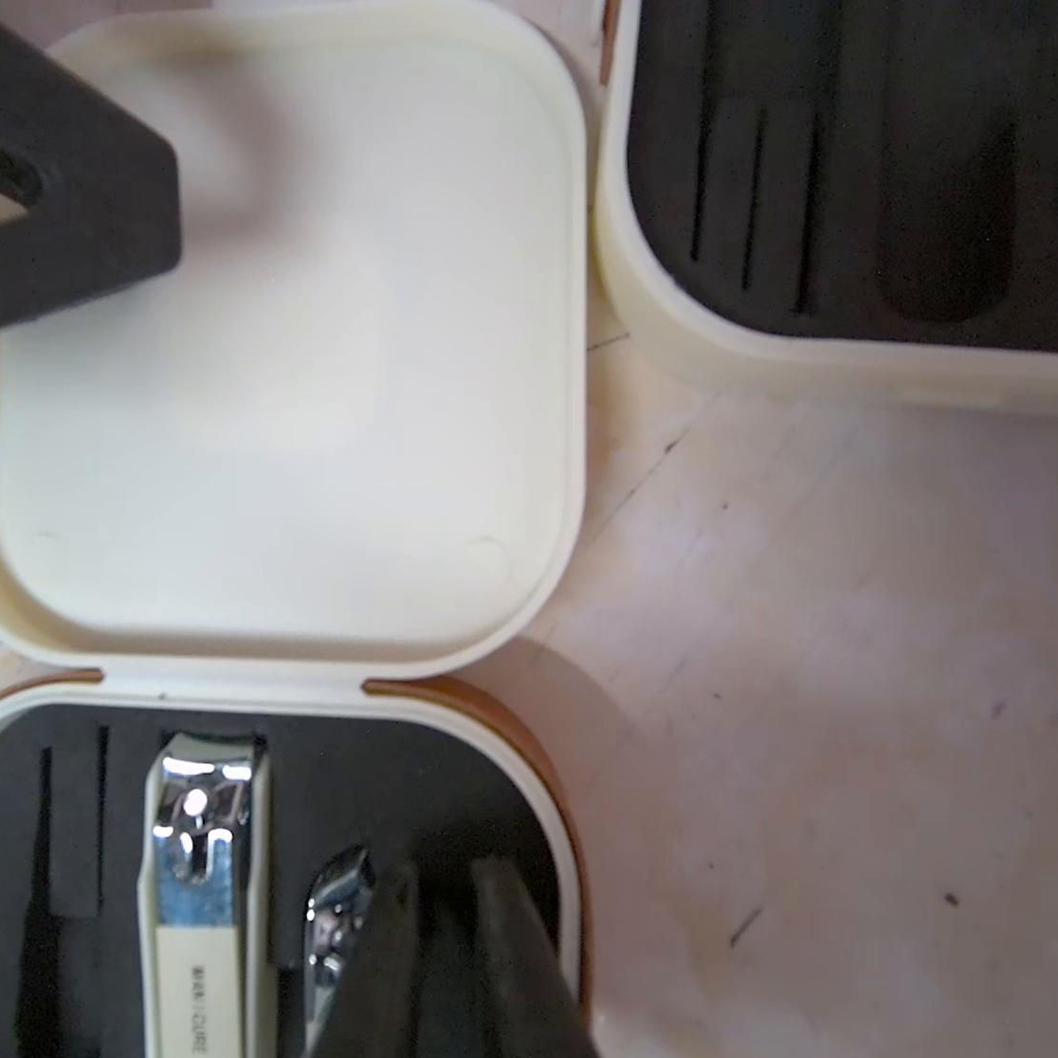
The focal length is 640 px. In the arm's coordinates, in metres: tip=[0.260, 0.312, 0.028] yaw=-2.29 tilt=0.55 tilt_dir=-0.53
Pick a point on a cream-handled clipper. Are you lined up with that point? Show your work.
Cream-handled clipper: pixel (205, 937)
Where the gripper would land: (440, 916)
Error right in the image ≈ -0.036 m
Error up in the image ≈ -0.004 m
Image right, in the arm's axes = (cos(yaw), sin(yaw)) = (cos(-2.29), sin(-2.29)) = (-0.659, -0.752)
Image up, in the arm's axes = (-sin(yaw), cos(yaw)) = (0.752, -0.659)
Move = error right × image right + error up × image up = -0.036 × (-0.659, -0.752) + (-0.004) × (0.752, -0.659) = (0.021, 0.030) m
Target = tip + move = (0.260, 0.312) + (0.021, 0.030) = (0.281, 0.342) m
Length of the move = √(0.021² + 0.030²) = 0.037 m
Lined up (within 0.02 m)? 0.037 ≥ 0.02, so no
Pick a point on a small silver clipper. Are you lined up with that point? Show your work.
Small silver clipper: pixel (337, 917)
Where the gripper would land: (440, 916)
Error right in the image ≈ -0.016 m
Error up in the image ≈ -0.001 m
Image right, in the arm's axes = (cos(yaw), sin(yaw)) = (cos(-2.29), sin(-2.29)) = (-0.659, -0.752)
Image up, in the arm's axes = (-sin(yaw), cos(yaw)) = (0.752, -0.659)
Move = error right × image right + error up × image up = -0.016 × (-0.659, -0.752) + (-0.001) × (0.752, -0.659) = (0.010, 0.013) m
Target = tip + move = (0.260, 0.312) + (0.010, 0.013) = (0.270, 0.325) m
Length of the move = √(0.010² + 0.013²) = 0.016 m
Lined up (within 0.02 m)? 0.016 < 0.02, so yes
